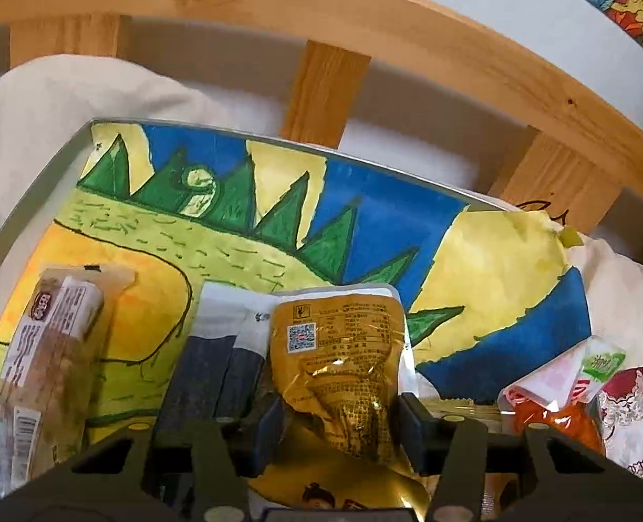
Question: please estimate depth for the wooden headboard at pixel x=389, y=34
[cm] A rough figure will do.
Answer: 23 centimeters

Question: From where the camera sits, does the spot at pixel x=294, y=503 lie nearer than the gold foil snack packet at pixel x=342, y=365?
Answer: yes

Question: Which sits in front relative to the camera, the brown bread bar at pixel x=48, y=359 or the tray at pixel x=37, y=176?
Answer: the brown bread bar

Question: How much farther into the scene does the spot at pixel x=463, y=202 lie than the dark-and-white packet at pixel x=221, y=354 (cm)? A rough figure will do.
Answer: 9 centimeters

